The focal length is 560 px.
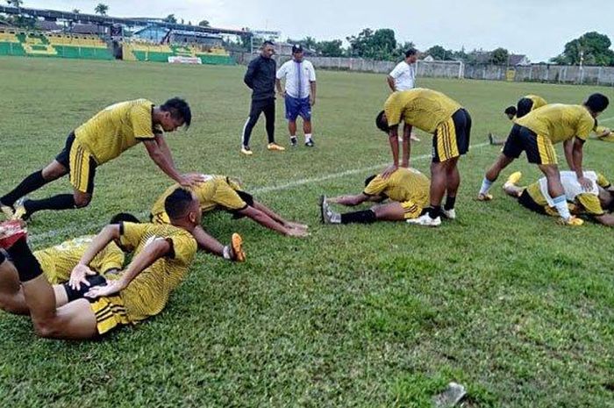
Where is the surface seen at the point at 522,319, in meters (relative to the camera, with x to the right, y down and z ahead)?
(1.39, 0.75, 3.62)

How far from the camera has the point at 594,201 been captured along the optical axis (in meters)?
6.09

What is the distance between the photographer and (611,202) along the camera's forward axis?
629cm

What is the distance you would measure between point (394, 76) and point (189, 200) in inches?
316

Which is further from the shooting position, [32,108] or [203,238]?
[32,108]

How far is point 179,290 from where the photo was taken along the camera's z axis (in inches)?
152

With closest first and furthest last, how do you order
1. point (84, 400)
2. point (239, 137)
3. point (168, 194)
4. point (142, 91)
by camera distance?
point (84, 400) < point (168, 194) < point (239, 137) < point (142, 91)

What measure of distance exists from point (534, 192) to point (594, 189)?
62 centimetres

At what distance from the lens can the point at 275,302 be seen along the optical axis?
3.76 metres

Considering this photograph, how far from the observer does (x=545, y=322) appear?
3.60m

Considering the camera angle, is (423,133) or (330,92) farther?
(330,92)

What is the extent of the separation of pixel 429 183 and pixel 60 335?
3958 mm

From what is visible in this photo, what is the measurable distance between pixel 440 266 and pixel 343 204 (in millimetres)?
2009

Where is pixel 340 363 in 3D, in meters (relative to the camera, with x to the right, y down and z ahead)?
(0.18, 0.86, 3.03)

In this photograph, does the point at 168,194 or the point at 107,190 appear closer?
the point at 168,194

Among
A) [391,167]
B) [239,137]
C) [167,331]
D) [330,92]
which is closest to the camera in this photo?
[167,331]

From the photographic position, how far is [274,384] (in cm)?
282

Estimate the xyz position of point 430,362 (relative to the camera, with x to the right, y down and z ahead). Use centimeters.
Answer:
(67, 86, 306)

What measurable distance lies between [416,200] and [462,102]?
719 inches

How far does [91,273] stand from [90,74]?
2834cm

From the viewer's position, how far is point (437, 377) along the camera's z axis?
2.89 m

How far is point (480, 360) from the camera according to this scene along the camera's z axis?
3125mm

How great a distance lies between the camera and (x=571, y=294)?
4074 millimetres
